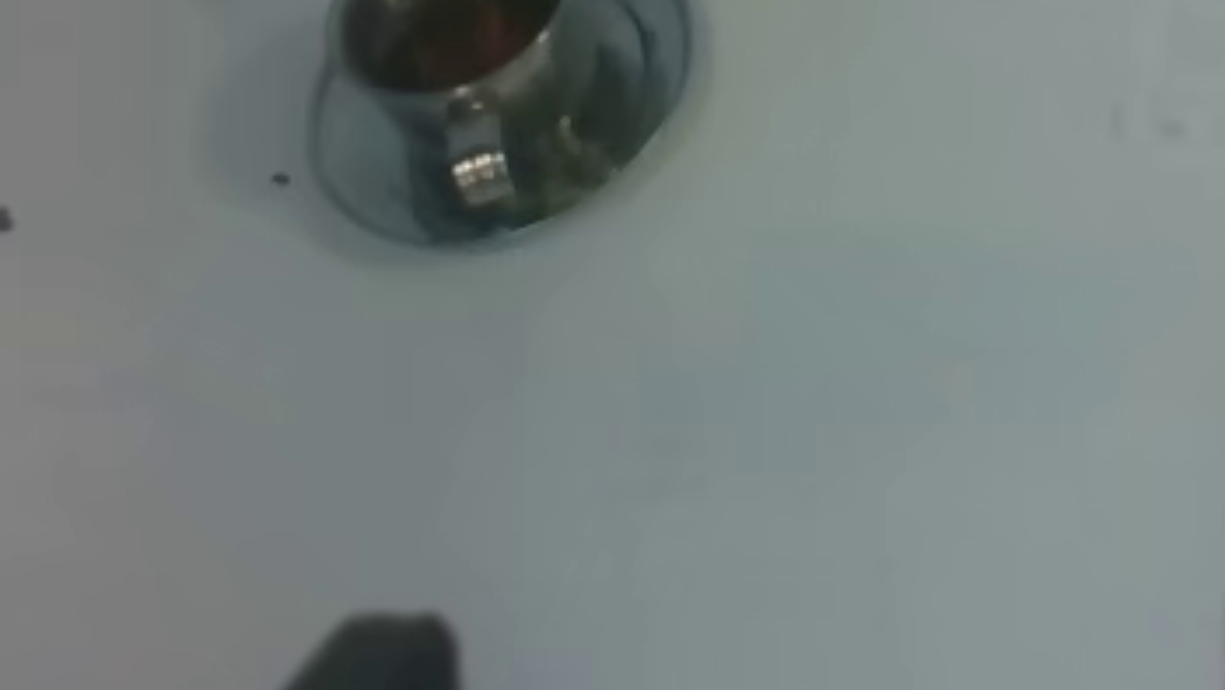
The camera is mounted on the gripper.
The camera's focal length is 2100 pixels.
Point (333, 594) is 0.0 centimeters above the table.
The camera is 36.4 centimeters above the table.
